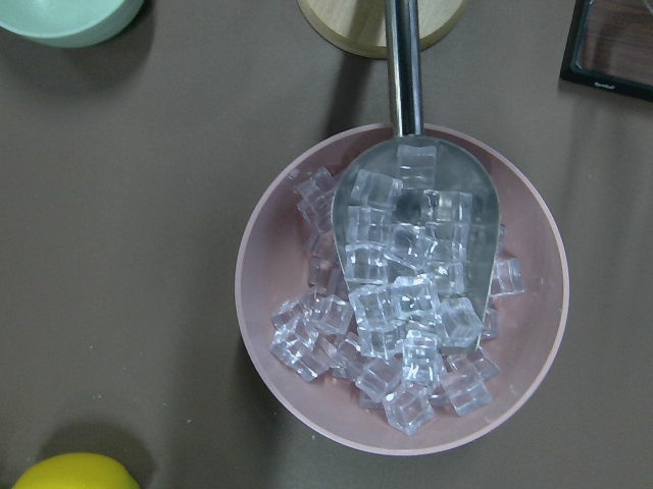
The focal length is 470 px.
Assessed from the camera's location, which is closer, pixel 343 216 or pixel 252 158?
pixel 343 216

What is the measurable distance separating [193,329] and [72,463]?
0.398 feet

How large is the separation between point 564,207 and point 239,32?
11.89 inches

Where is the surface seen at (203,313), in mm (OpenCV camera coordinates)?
(-99, 56, 374)

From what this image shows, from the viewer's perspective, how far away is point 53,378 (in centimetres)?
37.1

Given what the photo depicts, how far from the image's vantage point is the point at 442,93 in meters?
0.387

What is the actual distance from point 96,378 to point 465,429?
0.279 metres

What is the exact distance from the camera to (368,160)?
28.6 centimetres

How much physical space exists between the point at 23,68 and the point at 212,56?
156 mm

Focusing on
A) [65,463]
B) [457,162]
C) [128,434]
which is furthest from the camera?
[128,434]

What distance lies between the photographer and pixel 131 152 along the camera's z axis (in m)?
0.383

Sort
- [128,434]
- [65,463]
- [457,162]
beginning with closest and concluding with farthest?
[457,162]
[65,463]
[128,434]

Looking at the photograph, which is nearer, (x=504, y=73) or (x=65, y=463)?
(x=65, y=463)

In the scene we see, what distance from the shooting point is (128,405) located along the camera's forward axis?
1.212 ft

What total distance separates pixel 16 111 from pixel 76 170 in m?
0.071

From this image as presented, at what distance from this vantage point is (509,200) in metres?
0.306

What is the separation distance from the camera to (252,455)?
36.7 cm

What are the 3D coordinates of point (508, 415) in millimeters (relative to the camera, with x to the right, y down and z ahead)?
(106, 101, 276)

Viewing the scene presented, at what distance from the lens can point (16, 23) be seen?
1.156ft

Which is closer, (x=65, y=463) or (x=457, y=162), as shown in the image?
(x=457, y=162)

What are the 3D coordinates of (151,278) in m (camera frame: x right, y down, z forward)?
(-0.140, 0.028, 0.376)

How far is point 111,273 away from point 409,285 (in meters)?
0.239

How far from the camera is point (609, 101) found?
1.269 ft
